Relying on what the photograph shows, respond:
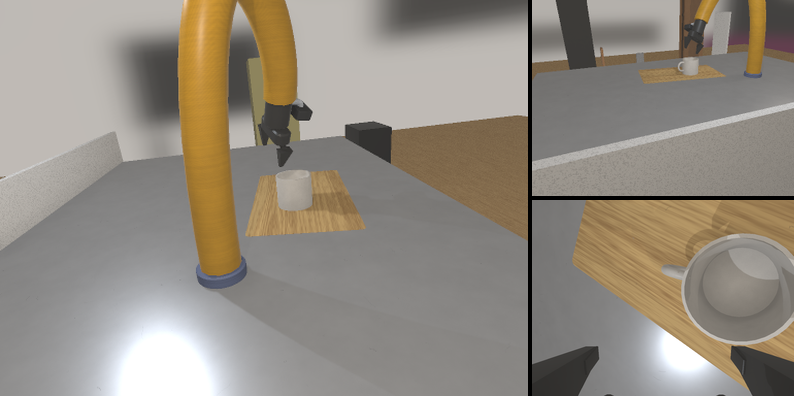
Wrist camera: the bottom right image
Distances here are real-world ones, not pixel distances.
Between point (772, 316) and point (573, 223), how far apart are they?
34.6 centimetres

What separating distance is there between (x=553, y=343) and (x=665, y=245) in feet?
1.203

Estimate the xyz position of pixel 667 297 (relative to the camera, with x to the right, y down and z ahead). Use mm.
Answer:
(7, 0, 251)

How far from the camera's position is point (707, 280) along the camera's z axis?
218mm

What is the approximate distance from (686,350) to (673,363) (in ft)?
0.113

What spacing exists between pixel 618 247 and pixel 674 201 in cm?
11.1

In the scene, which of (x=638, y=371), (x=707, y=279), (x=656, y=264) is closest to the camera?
(x=707, y=279)

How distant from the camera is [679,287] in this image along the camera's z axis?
240 mm

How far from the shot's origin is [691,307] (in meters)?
0.164

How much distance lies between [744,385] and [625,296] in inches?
8.69

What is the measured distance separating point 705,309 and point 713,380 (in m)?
0.120

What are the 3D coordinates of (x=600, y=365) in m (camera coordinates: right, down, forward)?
(-0.130, 0.139, 0.344)

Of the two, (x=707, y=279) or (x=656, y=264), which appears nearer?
(x=707, y=279)

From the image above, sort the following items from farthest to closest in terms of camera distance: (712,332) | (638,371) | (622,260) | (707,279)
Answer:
(638,371), (622,260), (707,279), (712,332)

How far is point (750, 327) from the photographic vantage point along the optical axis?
0.164m

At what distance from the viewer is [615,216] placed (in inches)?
10.51

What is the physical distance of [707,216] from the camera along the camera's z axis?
20.9 cm

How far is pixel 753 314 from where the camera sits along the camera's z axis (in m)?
0.201

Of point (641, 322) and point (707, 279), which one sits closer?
point (707, 279)

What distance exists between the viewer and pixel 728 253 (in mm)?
202

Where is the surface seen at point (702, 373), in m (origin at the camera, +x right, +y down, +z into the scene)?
(0.058, 0.112, 0.248)

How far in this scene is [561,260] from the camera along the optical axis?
1.119ft

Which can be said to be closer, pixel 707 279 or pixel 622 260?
pixel 707 279
